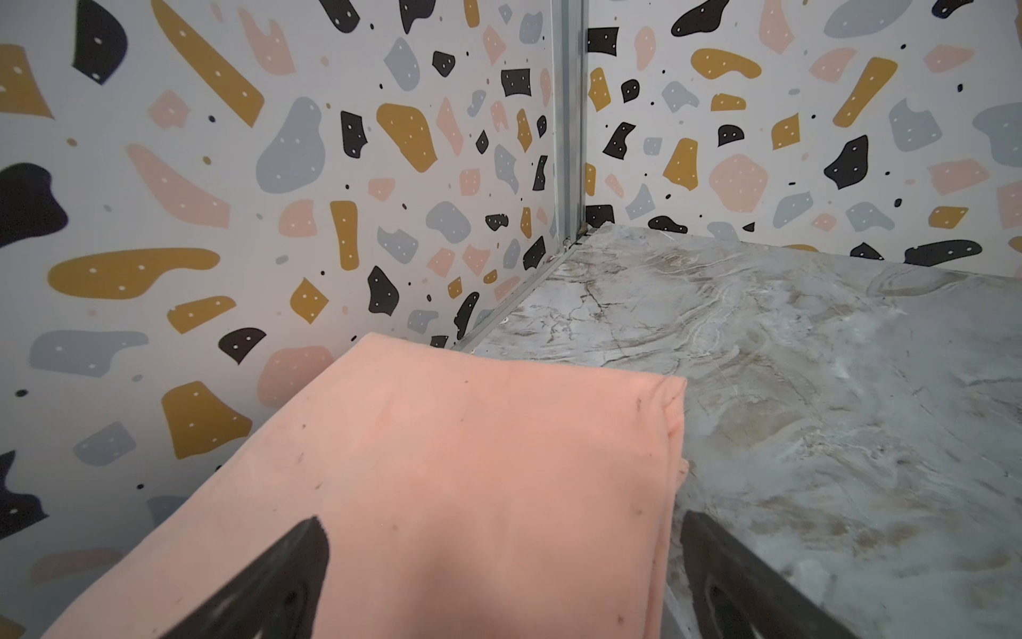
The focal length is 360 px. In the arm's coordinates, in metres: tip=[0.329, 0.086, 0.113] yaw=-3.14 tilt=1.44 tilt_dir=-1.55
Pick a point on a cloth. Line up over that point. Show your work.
Cloth: pixel (487, 480)
Where the gripper would land: (515, 625)
Gap right in the image ≈ -0.011 m
Gap up in the image ≈ 0.051 m
Image right, in the arm's axes = (cos(yaw), sin(yaw)) = (cos(-3.14), sin(-3.14)) = (-1.000, -0.002)
Image up, in the arm's axes = (-sin(yaw), cos(yaw)) = (0.002, -1.000)
Move = gap right × image right + gap up × image up = -0.011 × (-1.000, -0.002) + 0.051 × (0.002, -1.000) = (0.011, -0.051) m
Goal = tip + move = (0.329, 0.086) + (0.011, -0.051) = (0.340, 0.035) m
Distance to move = √(0.011² + (-0.051)²) = 0.052 m
Lined up before moving (within 0.02 m)? 0.052 ≥ 0.02, so no
